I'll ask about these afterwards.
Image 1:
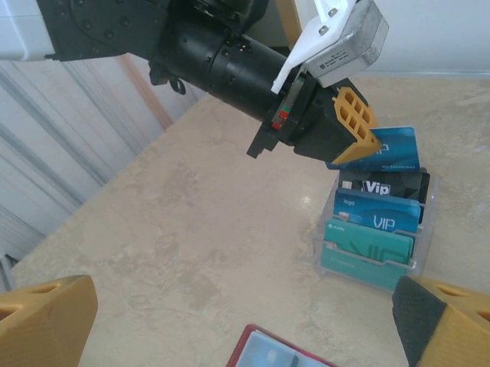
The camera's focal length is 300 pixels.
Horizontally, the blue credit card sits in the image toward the right.
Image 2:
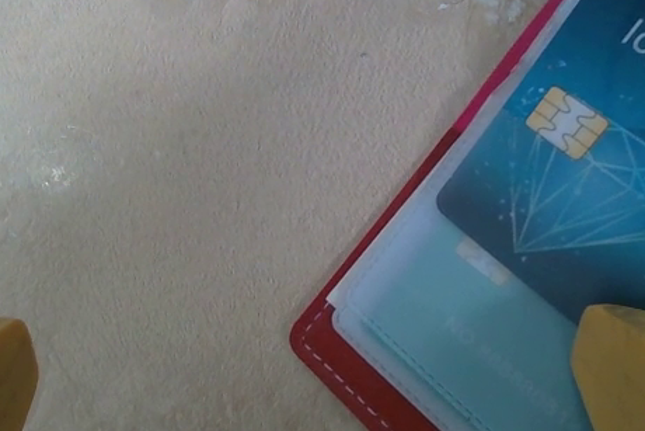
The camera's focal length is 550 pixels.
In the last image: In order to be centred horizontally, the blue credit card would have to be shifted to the left.
